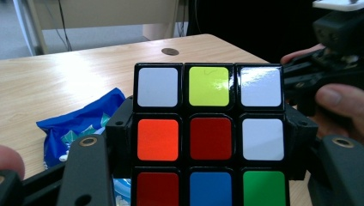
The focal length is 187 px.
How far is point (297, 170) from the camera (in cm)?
7.5
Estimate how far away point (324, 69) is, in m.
0.176
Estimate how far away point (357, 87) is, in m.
0.162
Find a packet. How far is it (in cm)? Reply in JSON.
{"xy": [81, 124], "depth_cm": 24.0}
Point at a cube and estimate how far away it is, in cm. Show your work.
Pixel: (209, 136)
Edges: (131, 134), (284, 134)
Apparent size = 284 - 131 = 153 px
Actual size ≈ 6.1 cm
Distance from the camera = focal length * actual size / apparent size = 187 * 6.1 / 153 = 7.5 cm
